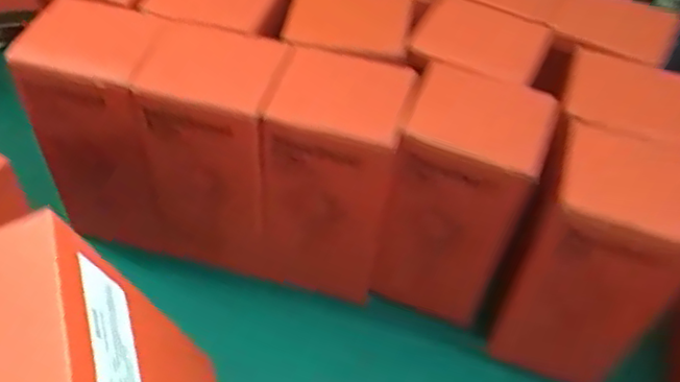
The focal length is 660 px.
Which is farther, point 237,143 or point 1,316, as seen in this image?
point 237,143

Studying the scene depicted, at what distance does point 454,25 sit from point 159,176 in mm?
237

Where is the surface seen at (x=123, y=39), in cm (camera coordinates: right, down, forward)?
(-15.7, -11.0, 47.8)

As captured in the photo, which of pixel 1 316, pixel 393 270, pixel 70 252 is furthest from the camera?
pixel 393 270

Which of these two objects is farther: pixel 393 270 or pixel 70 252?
pixel 393 270

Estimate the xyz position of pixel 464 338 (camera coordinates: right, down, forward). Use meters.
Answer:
(0.095, 0.112, 0.502)

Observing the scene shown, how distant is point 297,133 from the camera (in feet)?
1.32

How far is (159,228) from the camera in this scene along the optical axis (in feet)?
1.64

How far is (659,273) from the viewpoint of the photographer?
36.9cm

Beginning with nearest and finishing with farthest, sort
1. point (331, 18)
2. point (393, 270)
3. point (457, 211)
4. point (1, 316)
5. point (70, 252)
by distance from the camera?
1. point (1, 316)
2. point (70, 252)
3. point (457, 211)
4. point (393, 270)
5. point (331, 18)

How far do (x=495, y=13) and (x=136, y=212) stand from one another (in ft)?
0.99

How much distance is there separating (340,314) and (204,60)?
0.22 meters

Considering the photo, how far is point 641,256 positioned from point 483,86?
0.15 metres

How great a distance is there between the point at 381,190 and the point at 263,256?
123 mm

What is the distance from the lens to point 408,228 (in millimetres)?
438

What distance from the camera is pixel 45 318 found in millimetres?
236

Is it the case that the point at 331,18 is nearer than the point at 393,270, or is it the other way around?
the point at 393,270

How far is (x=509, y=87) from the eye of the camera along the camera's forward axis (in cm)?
43.2

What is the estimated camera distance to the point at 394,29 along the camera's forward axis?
0.52m

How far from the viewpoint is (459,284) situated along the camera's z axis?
0.46 meters

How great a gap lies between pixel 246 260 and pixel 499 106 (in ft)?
0.71

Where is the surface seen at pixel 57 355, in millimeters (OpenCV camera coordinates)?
(-98, 57, 228)

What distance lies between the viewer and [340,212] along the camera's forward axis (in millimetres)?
443
